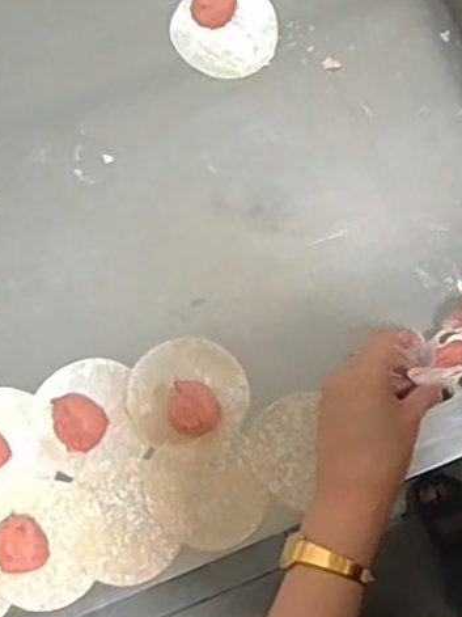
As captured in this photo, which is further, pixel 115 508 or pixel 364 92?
pixel 364 92

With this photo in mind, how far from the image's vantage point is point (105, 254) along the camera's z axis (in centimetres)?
57.4

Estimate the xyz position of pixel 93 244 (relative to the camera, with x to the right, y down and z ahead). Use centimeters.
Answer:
(-9.9, -4.7, 57.8)

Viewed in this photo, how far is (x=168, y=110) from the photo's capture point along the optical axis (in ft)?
1.96

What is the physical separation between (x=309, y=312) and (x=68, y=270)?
7.21 inches

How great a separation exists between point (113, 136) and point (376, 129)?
20.5cm

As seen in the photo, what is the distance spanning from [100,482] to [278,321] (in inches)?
6.60

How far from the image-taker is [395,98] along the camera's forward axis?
0.58 metres

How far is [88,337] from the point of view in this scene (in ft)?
1.83

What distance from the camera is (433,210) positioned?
0.55m

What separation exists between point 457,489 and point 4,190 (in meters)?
0.91

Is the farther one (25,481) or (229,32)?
(229,32)

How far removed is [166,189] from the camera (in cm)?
58.1

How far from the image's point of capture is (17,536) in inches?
20.12

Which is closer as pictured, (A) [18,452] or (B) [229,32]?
(A) [18,452]

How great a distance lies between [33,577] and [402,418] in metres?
0.27

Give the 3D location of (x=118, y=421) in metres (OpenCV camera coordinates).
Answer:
(-0.077, 0.080, 0.536)

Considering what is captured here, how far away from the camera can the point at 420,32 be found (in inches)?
23.19

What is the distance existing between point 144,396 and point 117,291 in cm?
8.2

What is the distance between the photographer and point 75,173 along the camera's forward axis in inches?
23.34

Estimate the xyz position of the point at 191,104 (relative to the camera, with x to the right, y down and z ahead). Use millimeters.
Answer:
(-28, -160, 596)
